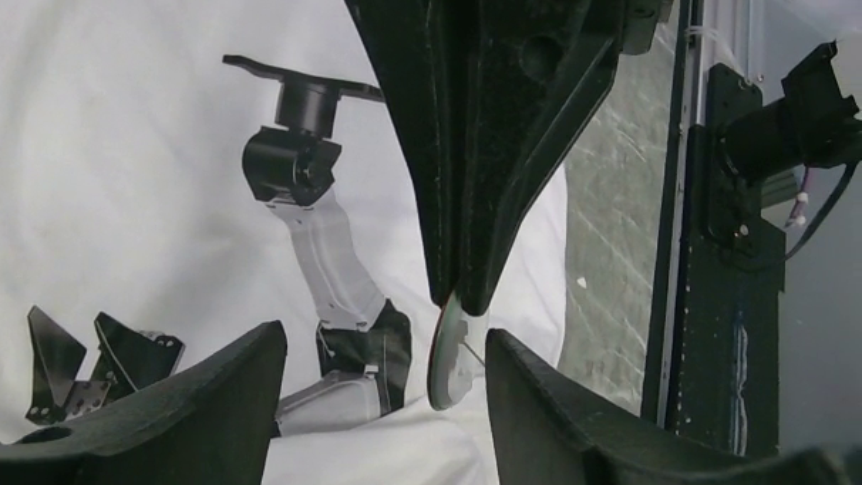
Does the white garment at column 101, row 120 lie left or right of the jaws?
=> Easy: left.
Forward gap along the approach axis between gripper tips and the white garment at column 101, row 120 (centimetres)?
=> Still 18.5 cm.
